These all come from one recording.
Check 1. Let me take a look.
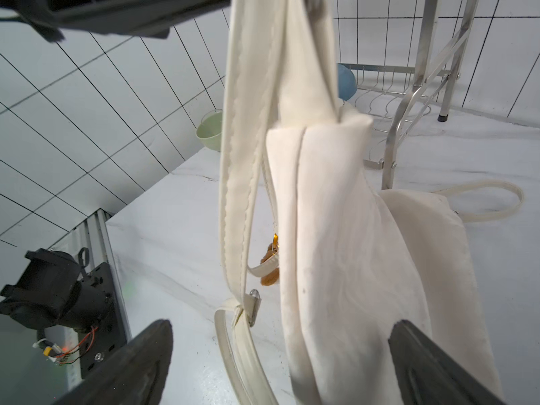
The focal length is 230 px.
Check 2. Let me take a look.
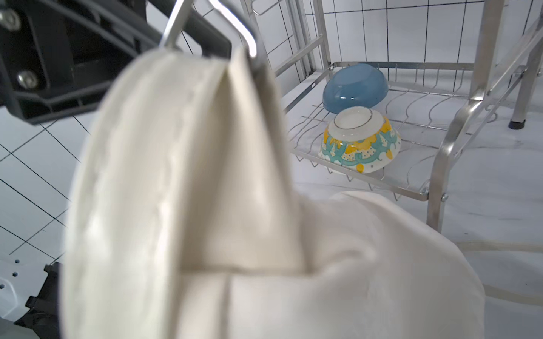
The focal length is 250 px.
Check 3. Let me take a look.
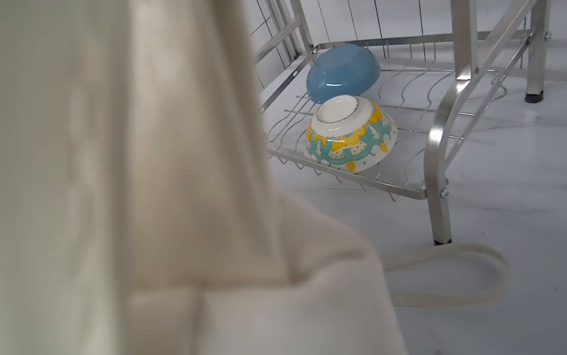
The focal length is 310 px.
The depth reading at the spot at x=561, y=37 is 46.7 centimeters.
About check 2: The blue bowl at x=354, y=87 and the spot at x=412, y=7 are 18.6 centimeters apart.
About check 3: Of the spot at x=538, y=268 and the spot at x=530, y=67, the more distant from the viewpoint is the spot at x=530, y=67.
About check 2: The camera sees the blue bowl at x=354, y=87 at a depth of 48.0 centimeters.
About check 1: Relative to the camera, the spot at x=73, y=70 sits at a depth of 48.8 centimeters.
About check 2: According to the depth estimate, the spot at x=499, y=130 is 43.6 centimeters from the camera.
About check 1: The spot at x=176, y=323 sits 36.7 centimeters from the camera.
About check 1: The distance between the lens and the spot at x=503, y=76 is 38.0 centimeters.
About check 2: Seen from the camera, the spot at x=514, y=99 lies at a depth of 44.8 centimeters.
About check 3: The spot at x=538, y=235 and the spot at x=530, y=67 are 19.1 centimeters apart.
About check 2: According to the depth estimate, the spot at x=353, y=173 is 37.3 centimeters from the camera.
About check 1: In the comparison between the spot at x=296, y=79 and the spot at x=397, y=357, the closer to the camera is the spot at x=296, y=79.
